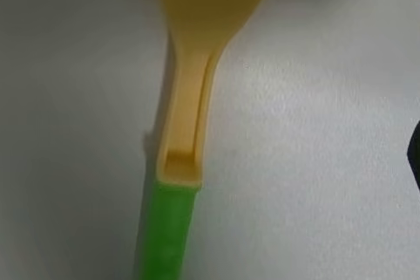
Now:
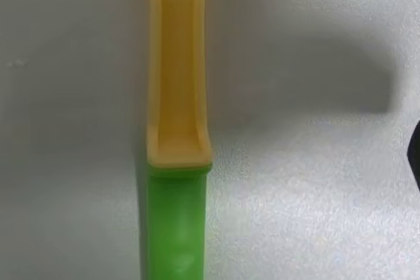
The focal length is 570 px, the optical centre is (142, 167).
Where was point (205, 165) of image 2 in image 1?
[197, 187]
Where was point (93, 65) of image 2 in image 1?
[125, 107]
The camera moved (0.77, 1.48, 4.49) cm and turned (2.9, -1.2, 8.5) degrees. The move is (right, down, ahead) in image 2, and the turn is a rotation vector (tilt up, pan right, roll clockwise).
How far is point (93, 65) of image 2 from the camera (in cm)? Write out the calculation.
In image 1: (125, 107)
Lens distortion: small
Corrected for the turn = (125, 107) rotated by (-2.9, 1.2, -8.5) degrees = (130, 138)
Disparity in y = 138 - 65 = 73 px
Pixels from centre = 138 - 167 = -29 px
Depth = (focal length × move down - pixels from centre × move ahead) / disparity = (570 × 1.48 - (-29) × 4.49) / 73 = (843.6 - (-130.21)) / 73 = 973.81 / 73 = 13.3 cm
